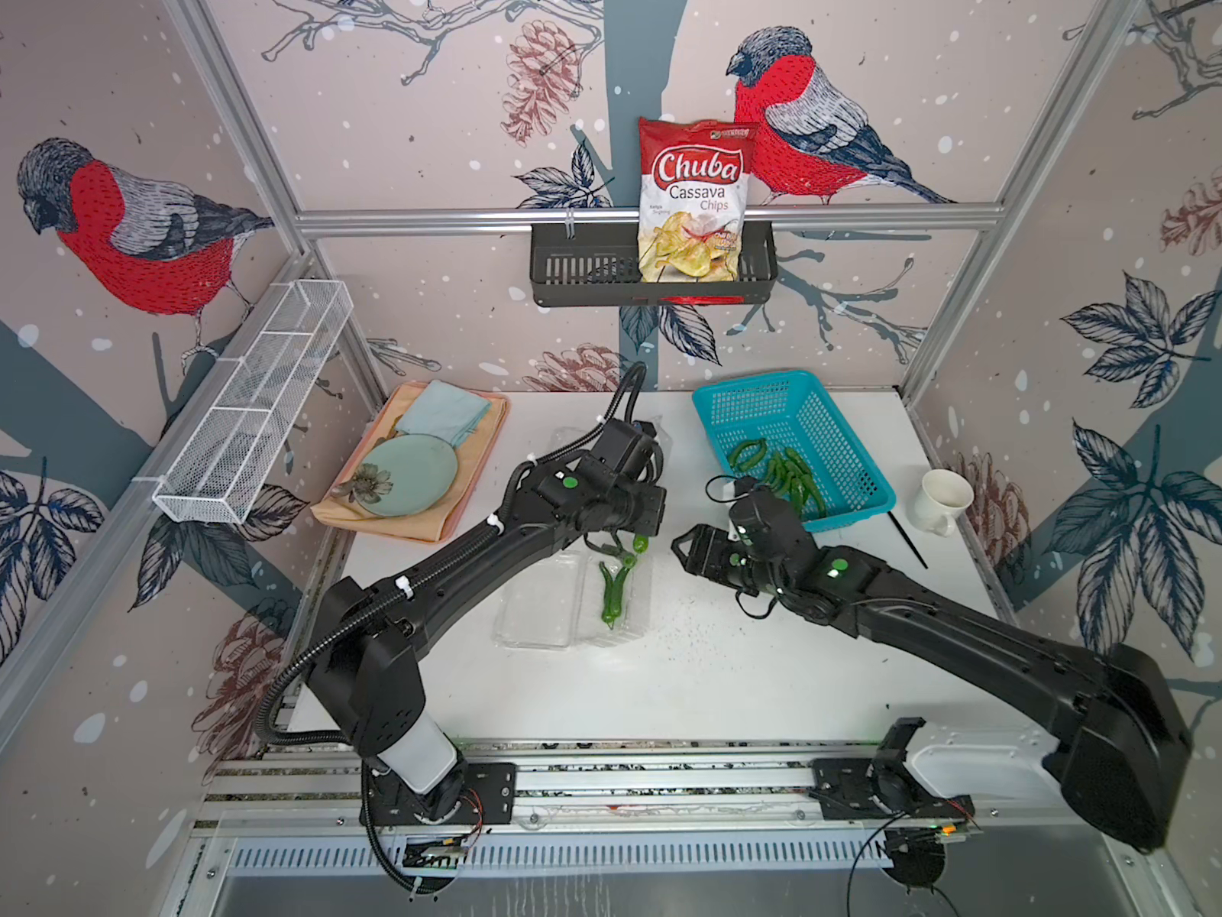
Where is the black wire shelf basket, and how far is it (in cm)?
(570, 269), 94.9 cm
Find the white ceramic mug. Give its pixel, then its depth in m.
(943, 494), 0.964 m
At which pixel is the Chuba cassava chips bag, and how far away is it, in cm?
(692, 226), 87.3 cm
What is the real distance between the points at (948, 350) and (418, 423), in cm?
110.5
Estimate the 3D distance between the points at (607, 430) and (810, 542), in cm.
25.7
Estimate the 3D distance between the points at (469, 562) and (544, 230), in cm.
63.6
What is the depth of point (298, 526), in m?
0.973
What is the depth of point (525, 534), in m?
0.521
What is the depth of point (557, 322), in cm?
114.1
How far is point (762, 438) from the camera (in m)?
1.142
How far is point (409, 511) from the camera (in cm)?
100.9
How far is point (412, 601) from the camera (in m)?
0.455
